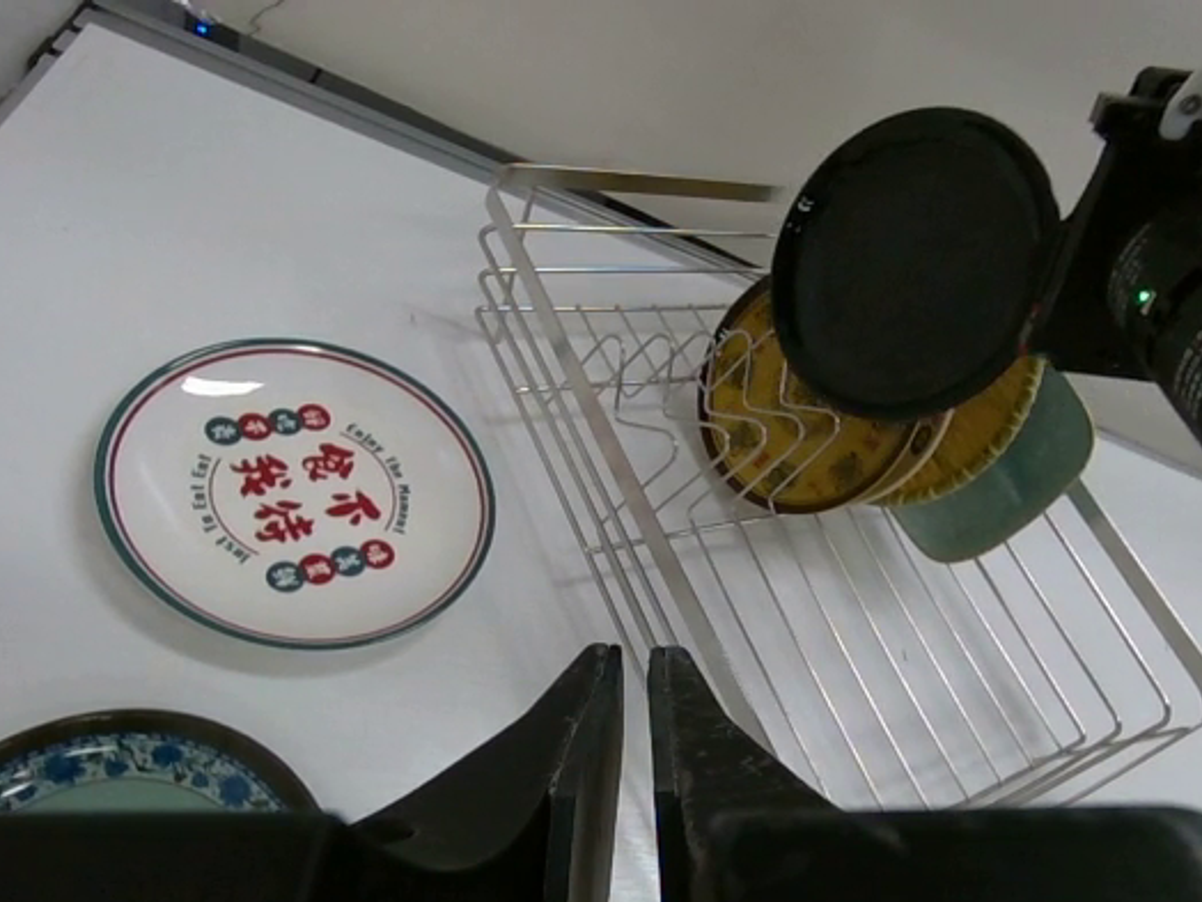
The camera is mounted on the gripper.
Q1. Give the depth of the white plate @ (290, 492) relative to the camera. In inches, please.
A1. Looks like 16.9 inches.

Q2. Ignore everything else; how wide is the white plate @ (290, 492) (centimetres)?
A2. Close to 17.5 centimetres.

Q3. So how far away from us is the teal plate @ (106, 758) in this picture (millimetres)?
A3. Close to 337 millimetres.

